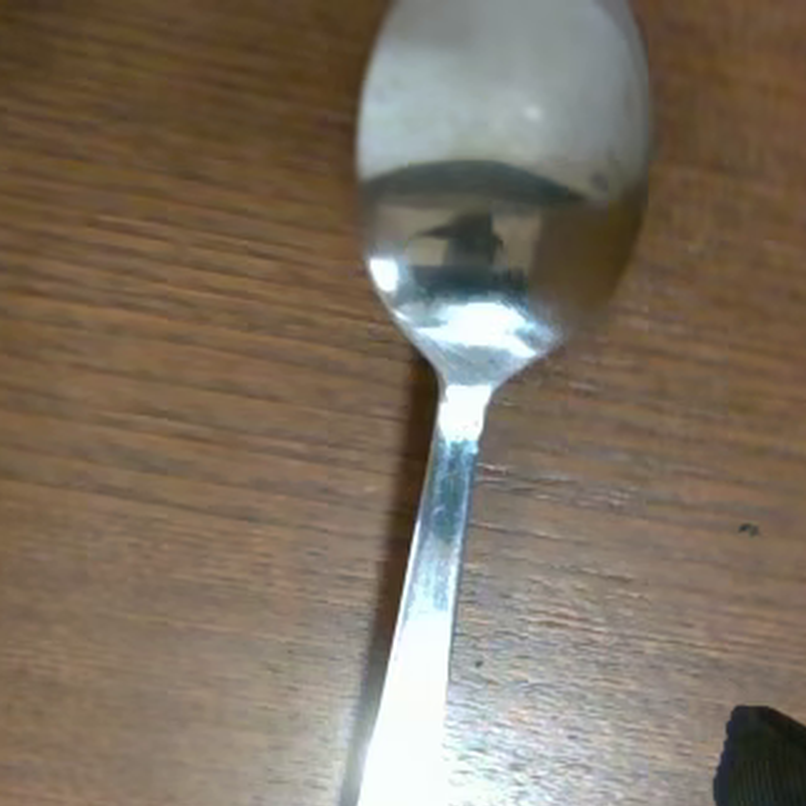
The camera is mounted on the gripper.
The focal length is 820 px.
Operator: From the camera, how far is the metal spoon at (504,146)? Use a full sentence.
Robot: The metal spoon at (504,146) sits 0.109 meters from the camera.
Operator: Sideways distance, fingertips to the metal spoon at (504,146)? Use a full sentence.
Robot: Laterally, the metal spoon at (504,146) lies away from the gripper tips by 0.025 meters to the right.
